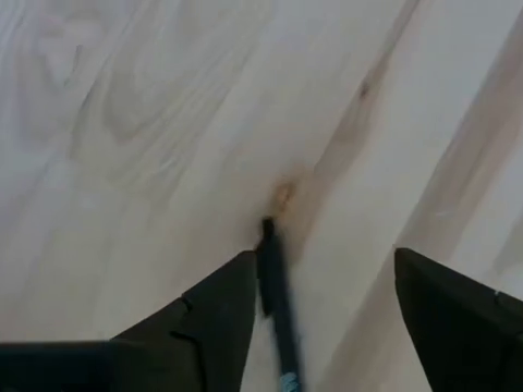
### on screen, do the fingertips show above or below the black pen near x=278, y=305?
above

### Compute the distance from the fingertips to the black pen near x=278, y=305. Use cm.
about 5.5 centimeters

